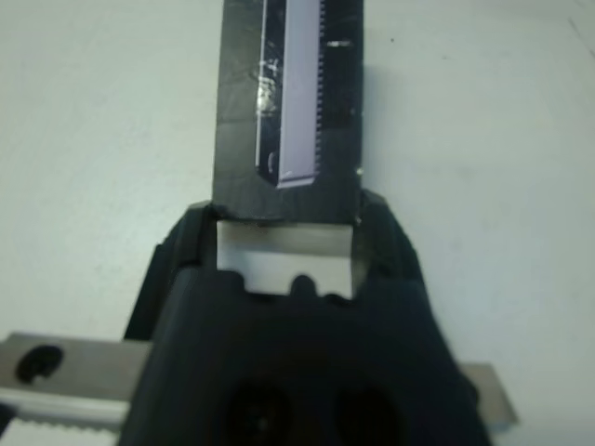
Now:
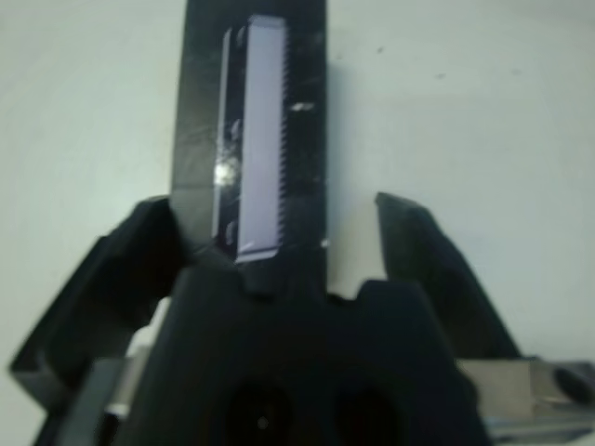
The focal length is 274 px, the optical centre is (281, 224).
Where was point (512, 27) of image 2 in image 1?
[510, 18]
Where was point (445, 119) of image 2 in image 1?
[462, 81]
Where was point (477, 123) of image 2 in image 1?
[489, 84]
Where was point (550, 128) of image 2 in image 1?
[553, 90]
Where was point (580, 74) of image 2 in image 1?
[571, 53]
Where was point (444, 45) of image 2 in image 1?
[454, 28]
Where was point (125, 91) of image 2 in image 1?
[176, 59]
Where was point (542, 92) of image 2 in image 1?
[541, 64]
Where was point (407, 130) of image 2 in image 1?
[429, 88]
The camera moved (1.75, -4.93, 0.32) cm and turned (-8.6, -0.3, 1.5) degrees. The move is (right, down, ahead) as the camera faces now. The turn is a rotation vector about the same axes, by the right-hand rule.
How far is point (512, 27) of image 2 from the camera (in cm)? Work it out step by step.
In image 1: (510, 18)
Lens distortion: too large to triangulate
Depth by eye ≈ 13.3 cm
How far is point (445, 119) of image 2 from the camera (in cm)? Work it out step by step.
In image 1: (462, 81)
Lens distortion: small
With the camera's turn undone = (462, 81) rotated by (8.6, 0.3, -1.5) degrees = (478, 18)
Disparity in y = 18 - 119 = -101 px
Pixels from centre = 18 - 224 = -206 px
Depth = (focal length × move down - pixels from centre × move ahead) / disparity = (274 × (-4.93) - (-206) × 0.32) / (-101) = (-1350.82 - (-65.92)) / (-101) = -1284.9 / (-101) = 12.7 cm
